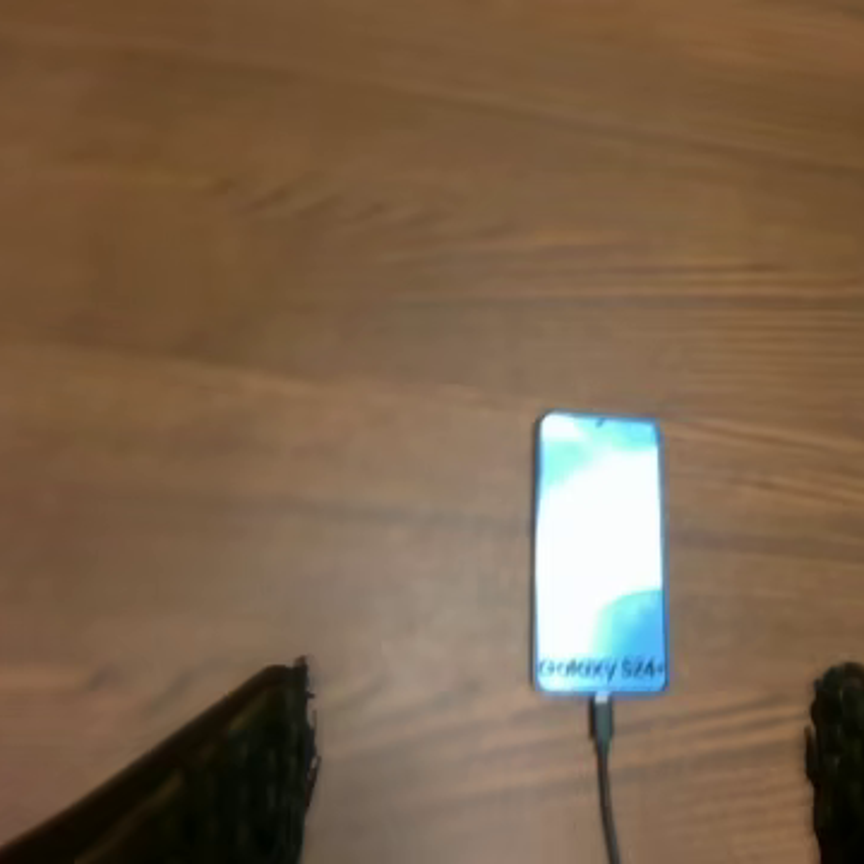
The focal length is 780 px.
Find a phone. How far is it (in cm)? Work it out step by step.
Position in the image: (601, 584)
Opposite edges: (601, 416), (601, 692)
Span in pixels = 692 - 416 = 276 px
Physical span ~ 15.6 cm
Distance = focal length * physical span / span in pixels = 780 * 15.6 / 276 = 44.1 cm
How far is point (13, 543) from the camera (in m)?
0.38
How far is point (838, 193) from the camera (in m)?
0.58
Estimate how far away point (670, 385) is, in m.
0.49
